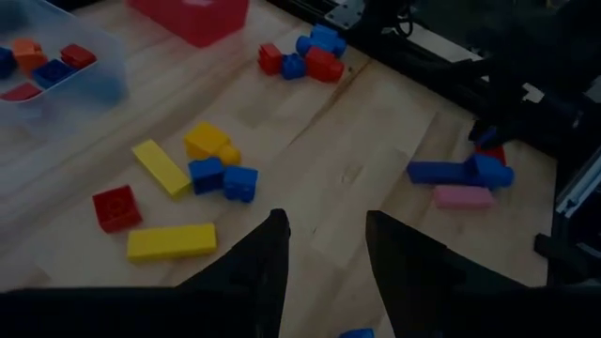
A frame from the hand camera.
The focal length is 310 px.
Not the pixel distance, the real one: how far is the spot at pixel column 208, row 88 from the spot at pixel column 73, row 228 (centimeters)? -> 22.7
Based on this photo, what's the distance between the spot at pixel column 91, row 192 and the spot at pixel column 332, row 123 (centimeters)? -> 29.0
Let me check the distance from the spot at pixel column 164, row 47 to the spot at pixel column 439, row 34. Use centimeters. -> 52.5
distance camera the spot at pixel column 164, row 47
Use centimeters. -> 43.7
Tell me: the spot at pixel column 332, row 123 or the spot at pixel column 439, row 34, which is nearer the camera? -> spot at pixel column 332, row 123
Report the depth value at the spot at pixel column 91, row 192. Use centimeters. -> 29.8
